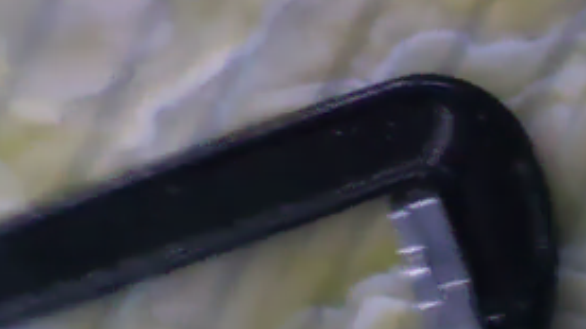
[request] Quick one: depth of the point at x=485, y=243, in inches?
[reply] 15.5
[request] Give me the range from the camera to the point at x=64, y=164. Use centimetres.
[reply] 41.3
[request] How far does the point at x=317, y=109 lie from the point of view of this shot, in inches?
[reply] 15.5
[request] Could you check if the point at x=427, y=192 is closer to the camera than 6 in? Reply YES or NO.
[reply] NO.
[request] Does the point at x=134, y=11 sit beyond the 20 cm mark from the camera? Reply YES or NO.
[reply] YES.
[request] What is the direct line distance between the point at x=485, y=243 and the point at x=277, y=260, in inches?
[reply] 3.6
